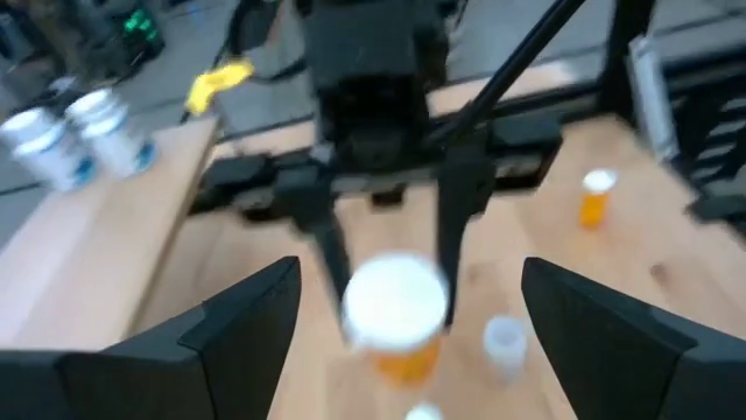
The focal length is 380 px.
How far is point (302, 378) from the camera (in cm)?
36.6
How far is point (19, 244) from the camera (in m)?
0.372
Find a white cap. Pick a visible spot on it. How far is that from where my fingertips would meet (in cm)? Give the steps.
Where the fingertips would meet: pixel (410, 280), depth ≈ 11.0 cm
White cap: pixel (394, 299), depth ≈ 15.7 cm
Forward = object depth - fingertip depth = 15.7 - 11.0 = 4.7 cm
Right of the fingertips ≈ -0.2 cm
Down from the fingertips ≈ 1.6 cm
Straight-line distance = √(forward² + right² + down²) = √(4.7² + (-0.2)² + 1.6²) = 5.0 cm
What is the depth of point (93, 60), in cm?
369.7
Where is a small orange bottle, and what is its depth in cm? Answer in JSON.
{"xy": [599, 181], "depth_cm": 37.2}
